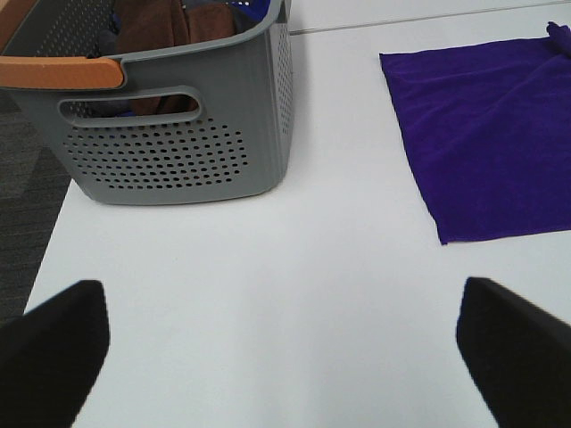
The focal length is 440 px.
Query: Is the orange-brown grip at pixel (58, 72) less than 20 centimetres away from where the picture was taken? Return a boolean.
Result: False
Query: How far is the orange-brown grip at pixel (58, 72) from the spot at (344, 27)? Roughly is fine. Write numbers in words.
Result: Forty-seven centimetres.
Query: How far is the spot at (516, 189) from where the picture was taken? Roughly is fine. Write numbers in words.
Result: Forty-four centimetres.
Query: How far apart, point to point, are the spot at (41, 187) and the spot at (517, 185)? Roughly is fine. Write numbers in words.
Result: One hundred fifty-nine centimetres.
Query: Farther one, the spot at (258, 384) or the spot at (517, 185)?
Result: The spot at (517, 185).
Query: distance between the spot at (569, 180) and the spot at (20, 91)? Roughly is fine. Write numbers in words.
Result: Fifty-one centimetres.
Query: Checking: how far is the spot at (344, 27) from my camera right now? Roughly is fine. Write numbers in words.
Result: Sixty-nine centimetres.
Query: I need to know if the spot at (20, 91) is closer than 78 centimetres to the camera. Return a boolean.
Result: True
